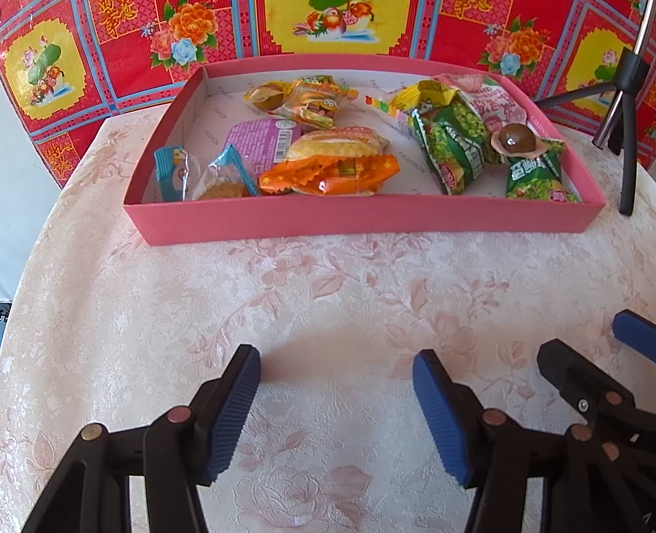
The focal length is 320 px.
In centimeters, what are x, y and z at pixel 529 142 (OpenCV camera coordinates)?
(12.4, -7.8, 15.5)

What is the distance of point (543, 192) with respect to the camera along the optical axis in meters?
0.155

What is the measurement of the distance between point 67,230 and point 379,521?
23.6 centimetres

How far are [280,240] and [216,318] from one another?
0.164 ft

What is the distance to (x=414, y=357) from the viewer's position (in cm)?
11.6

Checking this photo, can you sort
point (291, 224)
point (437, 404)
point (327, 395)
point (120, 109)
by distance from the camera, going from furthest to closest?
1. point (120, 109)
2. point (291, 224)
3. point (327, 395)
4. point (437, 404)

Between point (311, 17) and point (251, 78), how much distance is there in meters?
0.074

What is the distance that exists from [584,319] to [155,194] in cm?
25.7

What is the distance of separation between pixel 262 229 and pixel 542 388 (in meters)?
0.156

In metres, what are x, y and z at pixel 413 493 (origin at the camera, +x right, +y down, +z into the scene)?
(0.033, 0.087, 0.095)

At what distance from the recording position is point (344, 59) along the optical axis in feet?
0.738

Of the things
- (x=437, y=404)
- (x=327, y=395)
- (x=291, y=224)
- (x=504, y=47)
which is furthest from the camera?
(x=504, y=47)

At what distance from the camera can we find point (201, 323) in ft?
0.431

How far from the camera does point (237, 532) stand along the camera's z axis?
0.085 m

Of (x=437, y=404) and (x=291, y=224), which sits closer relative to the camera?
(x=437, y=404)

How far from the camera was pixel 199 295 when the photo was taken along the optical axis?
13.9cm

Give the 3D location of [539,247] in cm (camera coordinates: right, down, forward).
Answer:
(12.8, -1.2, 16.0)

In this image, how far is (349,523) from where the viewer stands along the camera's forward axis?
0.089 metres

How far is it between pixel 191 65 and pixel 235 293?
0.716ft

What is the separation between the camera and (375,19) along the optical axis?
0.195 m

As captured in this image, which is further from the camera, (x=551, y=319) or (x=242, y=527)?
(x=551, y=319)

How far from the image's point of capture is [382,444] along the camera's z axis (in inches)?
4.19

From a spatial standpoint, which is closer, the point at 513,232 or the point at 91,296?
the point at 91,296
